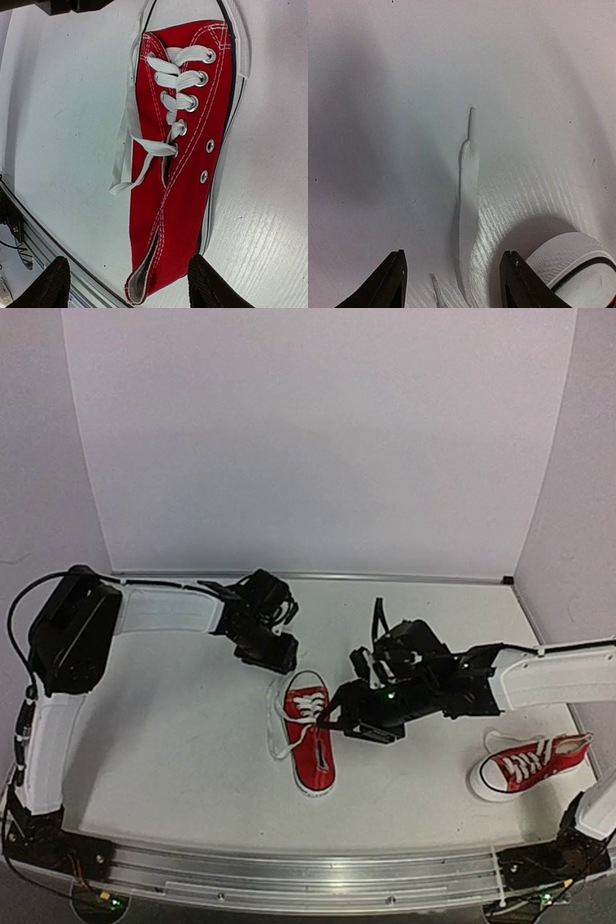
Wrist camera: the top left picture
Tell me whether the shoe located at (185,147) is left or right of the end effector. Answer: That's right.
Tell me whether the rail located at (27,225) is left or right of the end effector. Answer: That's left.
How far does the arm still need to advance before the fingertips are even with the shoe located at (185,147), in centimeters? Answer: Approximately 5.3 centimeters.
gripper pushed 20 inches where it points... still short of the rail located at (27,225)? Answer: No.
